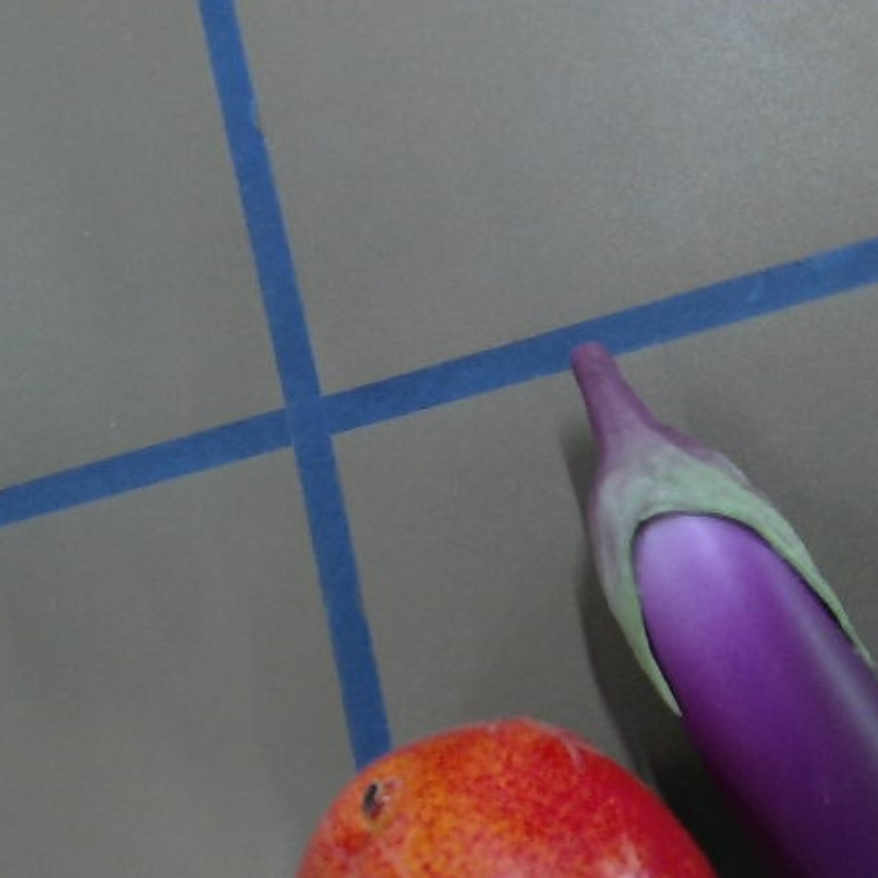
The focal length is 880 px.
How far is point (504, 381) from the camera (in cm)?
21.2
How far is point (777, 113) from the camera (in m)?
0.204
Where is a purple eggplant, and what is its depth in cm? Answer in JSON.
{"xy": [737, 630], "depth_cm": 15.8}
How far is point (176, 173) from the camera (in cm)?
24.0
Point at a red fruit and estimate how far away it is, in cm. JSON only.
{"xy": [504, 817], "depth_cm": 13.8}
